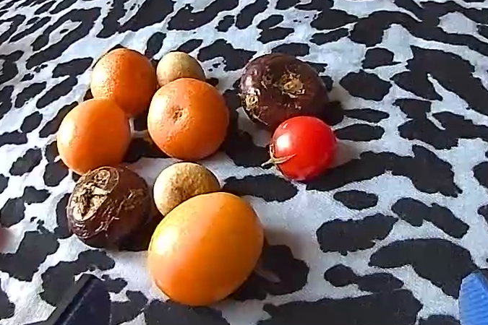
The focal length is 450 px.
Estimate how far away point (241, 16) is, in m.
0.302
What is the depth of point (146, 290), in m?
0.169
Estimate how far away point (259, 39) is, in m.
0.279
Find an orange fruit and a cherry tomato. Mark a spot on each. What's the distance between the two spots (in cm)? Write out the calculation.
Orange fruit: pixel (206, 245), depth ≈ 14.6 cm
Cherry tomato: pixel (302, 147), depth ≈ 18.5 cm
Difference across the image ≈ 4.7 cm
Depth difference = 18.5 - 14.6 = 3.9 cm
Distance = √(difference across the image² + depth difference²) = √(4.7² + 3.9²) = 6.1 cm
